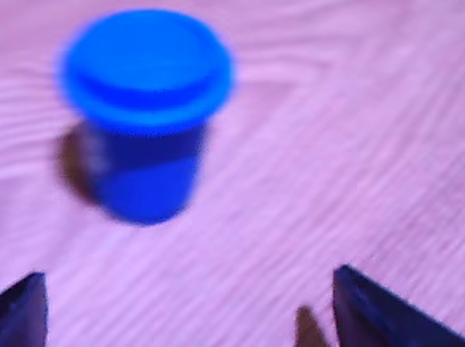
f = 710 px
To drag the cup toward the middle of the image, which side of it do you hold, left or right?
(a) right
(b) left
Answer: a
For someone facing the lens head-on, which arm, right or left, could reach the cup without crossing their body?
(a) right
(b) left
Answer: a
